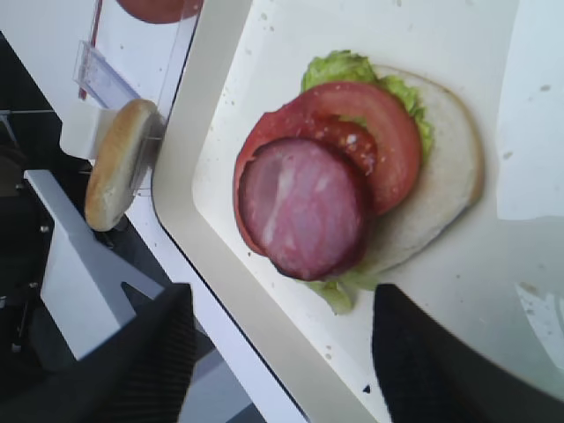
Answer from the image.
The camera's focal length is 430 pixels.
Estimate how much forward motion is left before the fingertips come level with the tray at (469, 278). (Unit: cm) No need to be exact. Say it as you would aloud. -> four centimetres
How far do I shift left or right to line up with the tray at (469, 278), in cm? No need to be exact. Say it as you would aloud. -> right by seven centimetres
